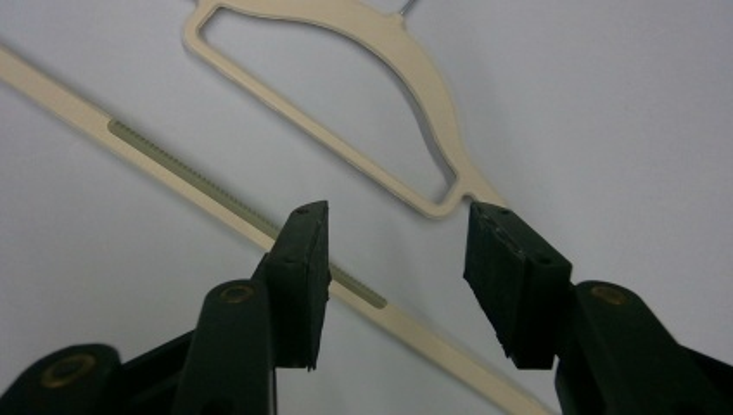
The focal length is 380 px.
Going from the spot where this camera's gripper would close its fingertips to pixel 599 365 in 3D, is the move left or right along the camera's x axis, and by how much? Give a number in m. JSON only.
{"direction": "right", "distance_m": 0.027}

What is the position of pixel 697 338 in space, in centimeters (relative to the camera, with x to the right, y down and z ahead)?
(18.7, 7.4, 21.0)

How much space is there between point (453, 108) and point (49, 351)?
22.0 centimetres

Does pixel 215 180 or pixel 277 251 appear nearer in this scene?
pixel 277 251

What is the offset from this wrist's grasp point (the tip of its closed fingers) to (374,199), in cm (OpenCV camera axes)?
(-0.5, -1.0, 7.5)

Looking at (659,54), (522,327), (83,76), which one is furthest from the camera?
(659,54)

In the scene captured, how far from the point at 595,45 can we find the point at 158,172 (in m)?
0.239

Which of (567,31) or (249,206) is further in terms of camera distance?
(567,31)

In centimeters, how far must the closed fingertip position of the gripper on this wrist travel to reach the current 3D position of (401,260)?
7.9

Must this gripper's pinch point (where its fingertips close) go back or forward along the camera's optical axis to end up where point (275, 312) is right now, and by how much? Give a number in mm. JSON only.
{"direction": "back", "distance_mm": 39}

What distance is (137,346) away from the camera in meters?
0.170

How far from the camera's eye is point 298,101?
0.184m

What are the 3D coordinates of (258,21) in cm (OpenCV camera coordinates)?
(-5.2, -9.1, 18.3)

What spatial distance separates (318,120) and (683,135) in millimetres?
207

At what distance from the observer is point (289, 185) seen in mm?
182

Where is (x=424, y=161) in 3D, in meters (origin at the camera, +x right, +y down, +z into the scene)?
(0.030, -0.023, 0.192)

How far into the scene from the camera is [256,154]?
180 mm

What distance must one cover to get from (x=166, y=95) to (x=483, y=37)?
0.162 metres

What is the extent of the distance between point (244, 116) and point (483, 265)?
0.448 feet

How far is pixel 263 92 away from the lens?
0.595 ft

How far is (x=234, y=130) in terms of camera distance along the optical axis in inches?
7.04

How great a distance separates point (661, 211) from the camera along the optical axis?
210mm

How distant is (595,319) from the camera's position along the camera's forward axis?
0.062 meters

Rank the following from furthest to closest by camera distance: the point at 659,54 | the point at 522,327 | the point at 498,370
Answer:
the point at 659,54 → the point at 498,370 → the point at 522,327

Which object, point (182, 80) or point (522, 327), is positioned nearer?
point (522, 327)

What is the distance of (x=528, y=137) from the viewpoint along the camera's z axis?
0.200m

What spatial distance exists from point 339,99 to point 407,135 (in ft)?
0.126
